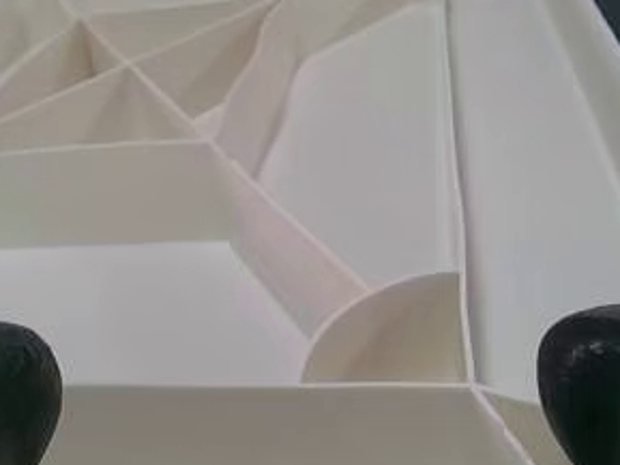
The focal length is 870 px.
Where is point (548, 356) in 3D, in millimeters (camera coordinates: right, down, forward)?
(27, 14, 101)

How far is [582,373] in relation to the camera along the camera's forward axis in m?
0.093

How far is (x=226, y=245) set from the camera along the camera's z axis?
226 mm

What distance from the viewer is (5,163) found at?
0.762 feet

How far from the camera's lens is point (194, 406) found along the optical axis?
0.460 feet

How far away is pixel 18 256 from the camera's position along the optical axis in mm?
235

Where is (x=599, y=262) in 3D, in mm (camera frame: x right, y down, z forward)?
(58, 6, 180)

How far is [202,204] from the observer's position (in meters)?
0.227

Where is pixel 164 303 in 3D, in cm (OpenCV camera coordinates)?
(-3.5, 1.7, 20.6)

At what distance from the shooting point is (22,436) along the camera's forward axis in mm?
86

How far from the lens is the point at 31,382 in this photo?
8.9cm

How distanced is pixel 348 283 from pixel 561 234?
0.052 metres

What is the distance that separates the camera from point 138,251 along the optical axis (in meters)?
0.229
